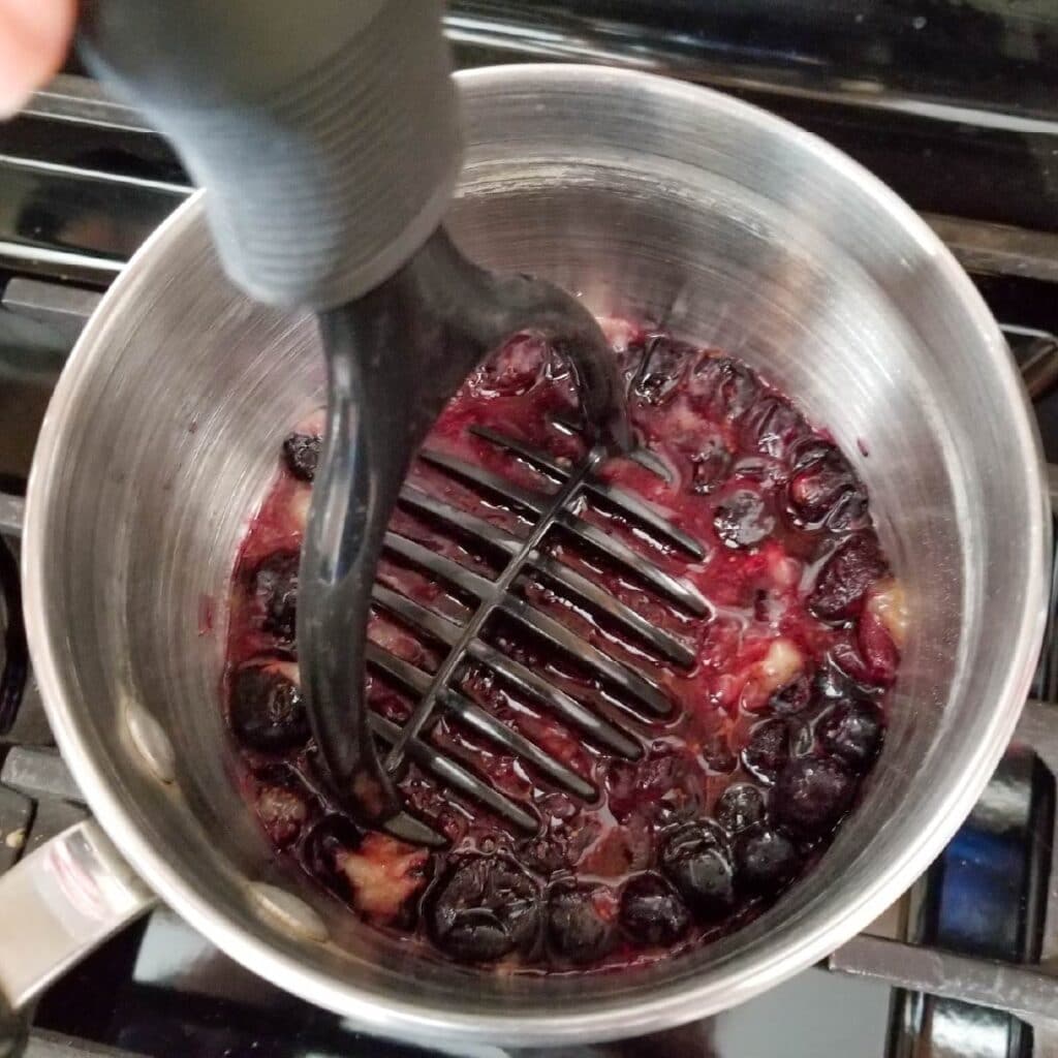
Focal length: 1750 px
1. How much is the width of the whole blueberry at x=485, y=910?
2.2 cm
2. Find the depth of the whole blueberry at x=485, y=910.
33.6 cm
